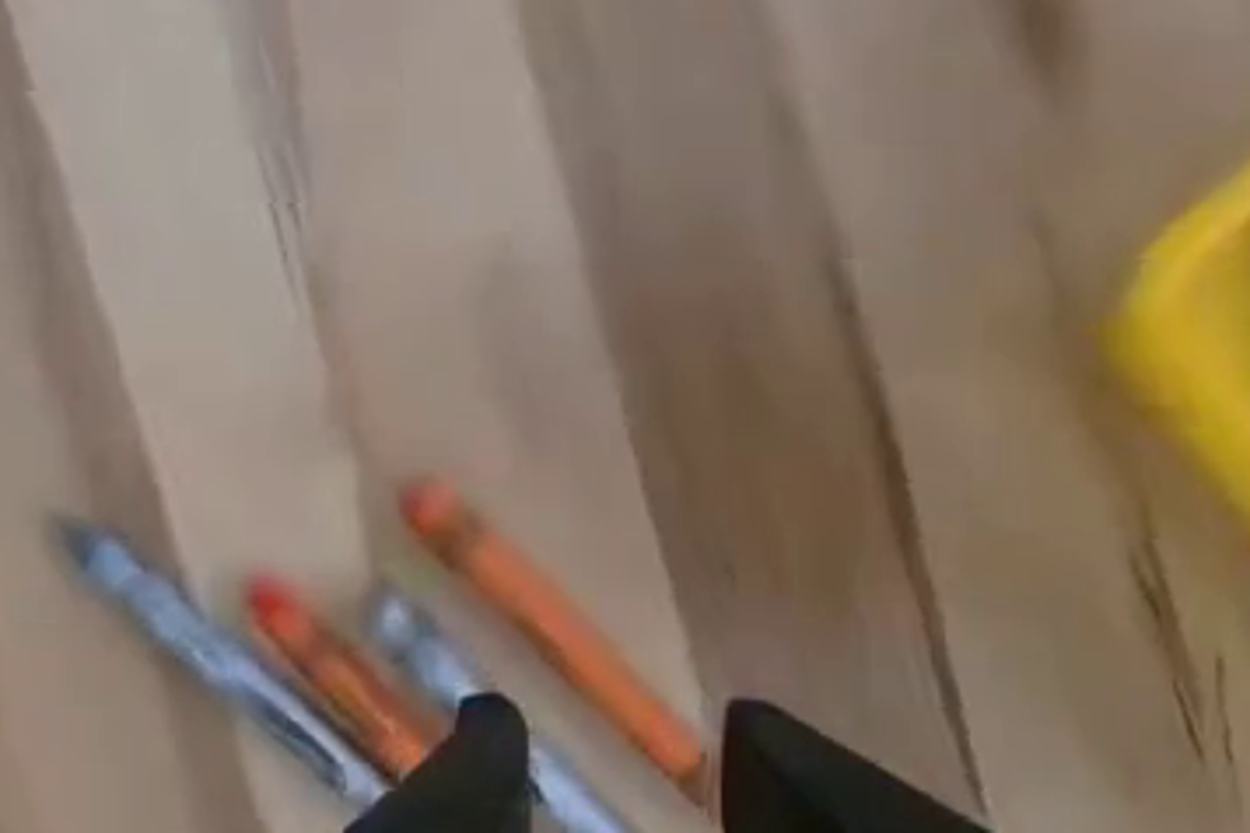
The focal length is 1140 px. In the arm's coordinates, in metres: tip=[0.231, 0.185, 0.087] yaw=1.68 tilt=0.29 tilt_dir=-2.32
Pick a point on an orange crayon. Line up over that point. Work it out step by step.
Orange crayon: pixel (547, 631)
Spot straight below the gripper: (696, 586)
Offset right in the picture ~ -0.026 m
Offset up in the picture ~ -0.008 m
Picture right, in the arm's axes = (cos(yaw), sin(yaw)) = (cos(1.68), sin(1.68)) = (-0.109, 0.994)
Picture up, in the arm's axes = (-sin(yaw), cos(yaw)) = (-0.994, -0.109)
Move = offset right * picture right + offset up * picture up = -0.026 * (-0.109, 0.994) + (-0.008) * (-0.994, -0.109) = (0.011, -0.025) m
Target = tip + move = (0.231, 0.185) + (0.011, -0.025) = (0.242, 0.160) m
Length of the move = sqrt(0.011**2 + (-0.025)**2) = 0.027 m
Lined up to begin with (within 0.02 m)? 0.027 >= 0.02, so no
